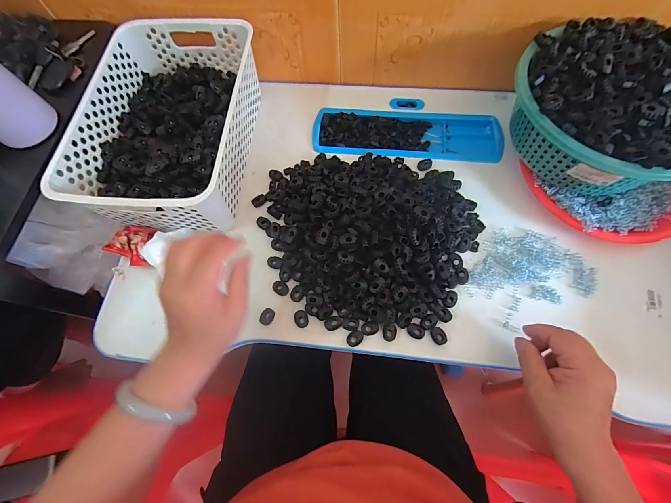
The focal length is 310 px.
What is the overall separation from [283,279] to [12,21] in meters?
0.584

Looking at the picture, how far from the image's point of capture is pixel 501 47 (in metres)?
0.489

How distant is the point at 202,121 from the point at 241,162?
0.287ft

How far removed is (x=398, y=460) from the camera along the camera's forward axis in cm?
34.8

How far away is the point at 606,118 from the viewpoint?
0.335 m

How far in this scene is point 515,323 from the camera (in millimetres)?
385

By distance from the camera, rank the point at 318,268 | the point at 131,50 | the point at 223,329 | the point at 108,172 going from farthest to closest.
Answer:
the point at 131,50 > the point at 108,172 > the point at 318,268 > the point at 223,329

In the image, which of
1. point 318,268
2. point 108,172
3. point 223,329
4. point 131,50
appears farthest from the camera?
point 131,50

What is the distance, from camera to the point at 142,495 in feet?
0.924

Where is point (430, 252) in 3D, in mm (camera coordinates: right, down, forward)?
(122, 1, 402)

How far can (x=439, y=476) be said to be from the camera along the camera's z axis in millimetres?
350

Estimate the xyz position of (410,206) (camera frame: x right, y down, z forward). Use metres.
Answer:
(0.095, -0.058, 0.396)

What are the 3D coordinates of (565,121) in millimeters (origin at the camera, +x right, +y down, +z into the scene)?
(255, -144, 345)

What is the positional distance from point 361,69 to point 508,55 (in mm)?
234

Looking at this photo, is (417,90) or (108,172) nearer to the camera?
(108,172)

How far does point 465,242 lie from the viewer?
42.7 centimetres

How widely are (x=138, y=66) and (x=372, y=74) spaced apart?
0.388 m

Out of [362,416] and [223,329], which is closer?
[223,329]

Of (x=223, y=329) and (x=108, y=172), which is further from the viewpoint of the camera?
(x=108, y=172)

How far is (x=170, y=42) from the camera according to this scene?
1.656 feet

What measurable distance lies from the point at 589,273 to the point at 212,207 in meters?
0.496

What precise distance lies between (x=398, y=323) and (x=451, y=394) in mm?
734

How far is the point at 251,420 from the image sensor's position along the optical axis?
20.08 inches
